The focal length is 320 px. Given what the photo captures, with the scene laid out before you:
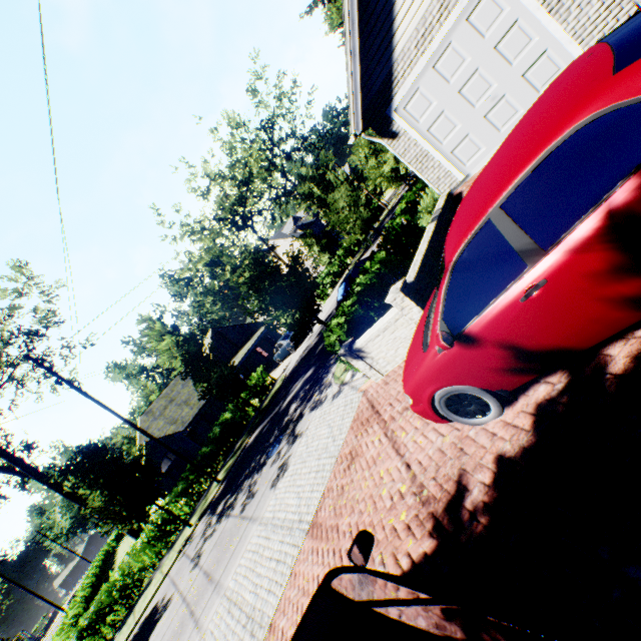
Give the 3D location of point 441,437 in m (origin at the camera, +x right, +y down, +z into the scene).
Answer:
(1.65, 1.60, 4.39)

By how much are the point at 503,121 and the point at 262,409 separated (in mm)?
19579

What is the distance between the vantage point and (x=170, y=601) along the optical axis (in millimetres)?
11914

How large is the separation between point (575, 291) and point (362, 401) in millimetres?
7220

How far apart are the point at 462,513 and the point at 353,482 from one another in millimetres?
3433

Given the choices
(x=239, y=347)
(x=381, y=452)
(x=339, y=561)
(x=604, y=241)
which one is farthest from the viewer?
(x=239, y=347)

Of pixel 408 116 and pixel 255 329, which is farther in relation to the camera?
pixel 255 329

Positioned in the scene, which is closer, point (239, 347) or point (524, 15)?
point (524, 15)

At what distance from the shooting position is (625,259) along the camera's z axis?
2.11m

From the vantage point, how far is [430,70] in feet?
27.2

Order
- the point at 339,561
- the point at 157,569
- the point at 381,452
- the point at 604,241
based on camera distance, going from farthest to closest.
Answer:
the point at 157,569, the point at 381,452, the point at 339,561, the point at 604,241

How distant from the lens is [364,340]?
7.91 m

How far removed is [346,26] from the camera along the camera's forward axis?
789 cm

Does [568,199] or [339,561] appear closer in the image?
[568,199]

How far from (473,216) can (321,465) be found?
7.72m

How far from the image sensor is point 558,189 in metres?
2.18

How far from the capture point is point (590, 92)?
76.4 inches

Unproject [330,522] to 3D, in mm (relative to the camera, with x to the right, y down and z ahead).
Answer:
(186, 3938, 6254)

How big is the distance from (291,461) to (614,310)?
1012 cm

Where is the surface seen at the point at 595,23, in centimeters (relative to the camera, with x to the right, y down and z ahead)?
(572, -617, 666)

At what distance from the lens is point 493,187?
2.58 m

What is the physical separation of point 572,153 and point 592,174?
0.18m

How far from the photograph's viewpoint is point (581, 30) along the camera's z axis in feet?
22.3
